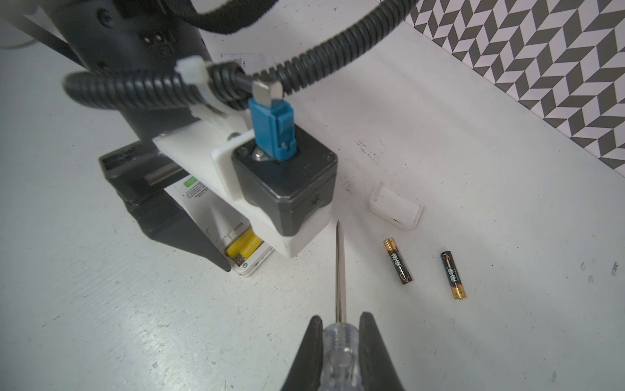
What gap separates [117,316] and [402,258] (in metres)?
0.251

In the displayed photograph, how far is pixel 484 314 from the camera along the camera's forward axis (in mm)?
209

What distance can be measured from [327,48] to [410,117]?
290 millimetres

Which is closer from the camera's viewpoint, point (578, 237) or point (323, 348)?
point (323, 348)

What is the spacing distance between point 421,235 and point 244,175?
206 millimetres

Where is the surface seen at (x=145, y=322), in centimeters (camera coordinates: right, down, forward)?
(-15.2, 8.6, 17.3)

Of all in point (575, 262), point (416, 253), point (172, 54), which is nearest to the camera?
point (172, 54)

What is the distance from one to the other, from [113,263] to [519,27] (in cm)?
60.2

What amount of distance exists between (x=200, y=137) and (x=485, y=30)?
1.634ft

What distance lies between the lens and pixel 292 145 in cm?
8.1

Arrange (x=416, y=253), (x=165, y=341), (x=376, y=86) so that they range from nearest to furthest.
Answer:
(x=165, y=341) → (x=416, y=253) → (x=376, y=86)

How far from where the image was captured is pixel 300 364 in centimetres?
6.5

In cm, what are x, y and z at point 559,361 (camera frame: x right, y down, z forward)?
(20.5, 13.2, 19.8)

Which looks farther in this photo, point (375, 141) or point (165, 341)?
point (375, 141)

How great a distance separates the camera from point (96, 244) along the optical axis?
195mm

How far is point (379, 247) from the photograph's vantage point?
8.87 inches

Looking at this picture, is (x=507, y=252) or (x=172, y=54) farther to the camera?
(x=507, y=252)

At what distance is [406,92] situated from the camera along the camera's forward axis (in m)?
0.352

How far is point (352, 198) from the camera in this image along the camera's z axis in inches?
9.72

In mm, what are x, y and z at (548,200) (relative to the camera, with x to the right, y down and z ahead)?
(281, -10, 288)

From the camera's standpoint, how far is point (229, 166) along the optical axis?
8.5 centimetres

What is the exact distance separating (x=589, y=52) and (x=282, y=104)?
47.8cm

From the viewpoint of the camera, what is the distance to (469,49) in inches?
16.18
